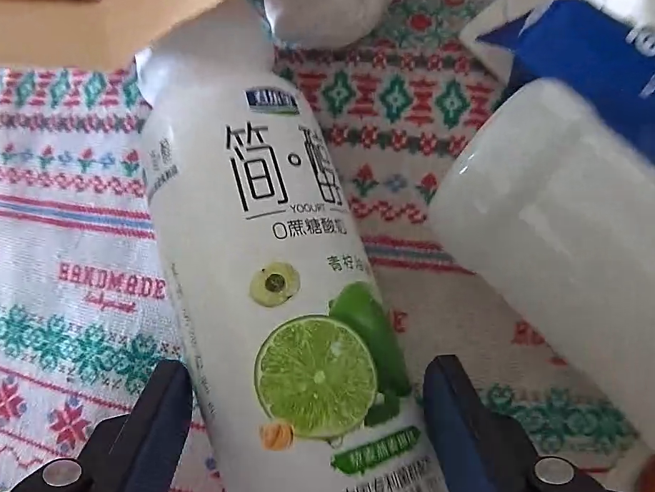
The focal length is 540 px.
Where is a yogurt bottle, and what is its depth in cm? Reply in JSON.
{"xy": [317, 433], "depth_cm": 7.8}
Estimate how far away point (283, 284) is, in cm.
8.6
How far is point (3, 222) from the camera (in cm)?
16.8
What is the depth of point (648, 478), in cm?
11.6
